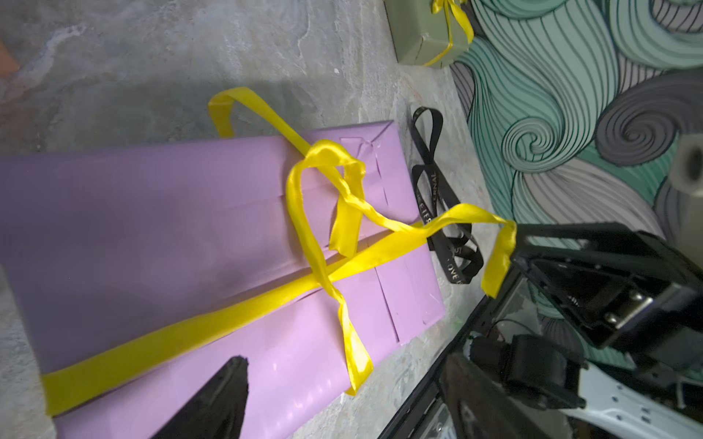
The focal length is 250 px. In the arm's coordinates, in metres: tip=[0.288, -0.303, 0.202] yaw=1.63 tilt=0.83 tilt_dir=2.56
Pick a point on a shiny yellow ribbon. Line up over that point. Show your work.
Shiny yellow ribbon: at (74, 385)
Where the gripper would land: (290, 331)
Error right in the image ~ -0.088 m
Error up in the image ~ -0.007 m
Image right, in the arm's axes = (cos(yaw), sin(yaw)) = (cos(1.63), sin(1.63)) = (-0.059, 0.998)
Image up, in the arm's axes = (-sin(yaw), cos(yaw)) = (-0.998, -0.059)
Move = error right * image right + error up * image up = -0.088 * (-0.059, 0.998) + (-0.007) * (-0.998, -0.059) = (0.012, -0.087) m
Goal = tip + move = (0.288, -0.303) + (0.012, -0.087) = (0.300, -0.390) m
Distance to move = sqrt(0.012**2 + (-0.087)**2) = 0.088 m
Lined up before the move (within 0.02 m)? 0.088 >= 0.02, so no
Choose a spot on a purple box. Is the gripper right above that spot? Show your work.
Purple box: at (142, 236)
Where the gripper would land: (290, 331)
Error right in the image ~ -0.073 m
Error up in the image ~ 0.048 m
Image right, in the arm's axes = (cos(yaw), sin(yaw)) = (cos(1.63), sin(1.63)) = (-0.059, 0.998)
Image up, in the arm's axes = (-sin(yaw), cos(yaw)) = (-0.998, -0.059)
Move = error right * image right + error up * image up = -0.073 * (-0.059, 0.998) + 0.048 * (-0.998, -0.059) = (-0.044, -0.076) m
Goal = tip + move = (0.288, -0.303) + (-0.044, -0.076) = (0.244, -0.379) m
Distance to move = sqrt((-0.044)**2 + (-0.076)**2) = 0.088 m
Lined up (within 0.02 m)? 0.088 >= 0.02, so no
